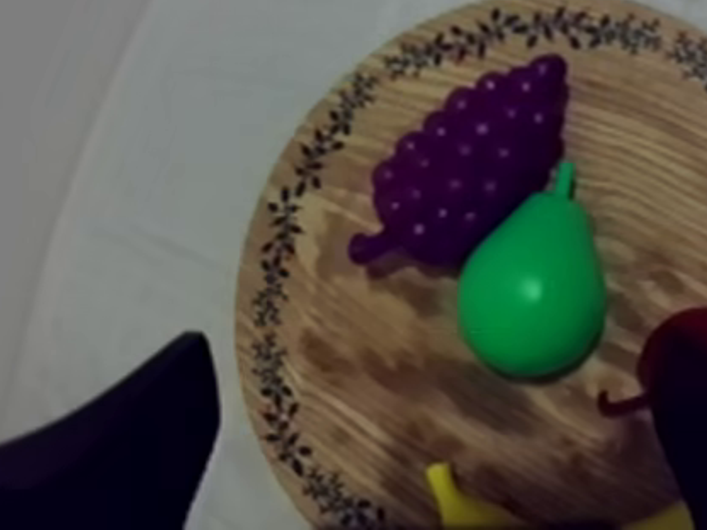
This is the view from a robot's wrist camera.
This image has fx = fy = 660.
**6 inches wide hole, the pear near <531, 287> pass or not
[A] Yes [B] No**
[A]

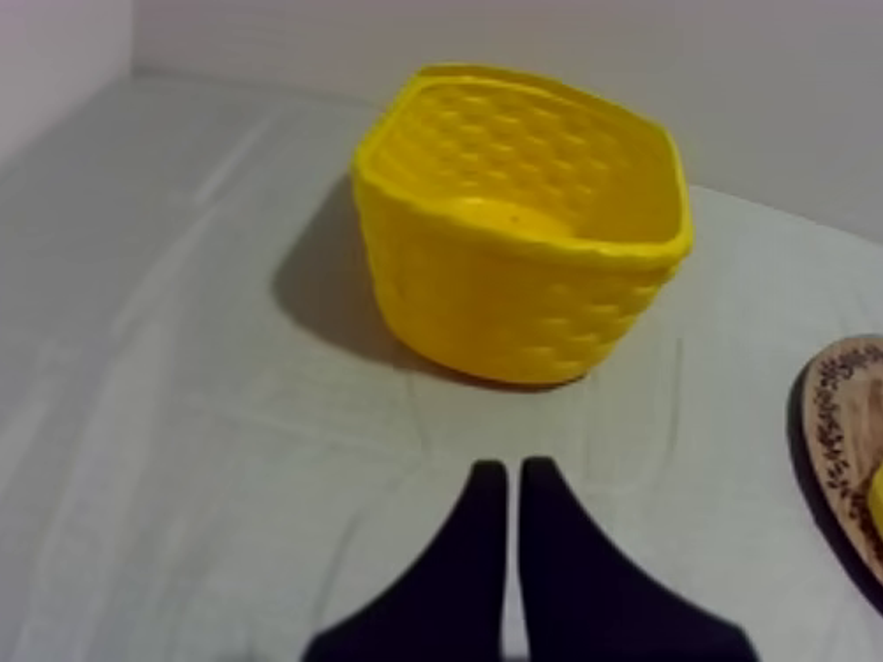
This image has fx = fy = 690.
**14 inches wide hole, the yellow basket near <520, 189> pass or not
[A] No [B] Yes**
[B]

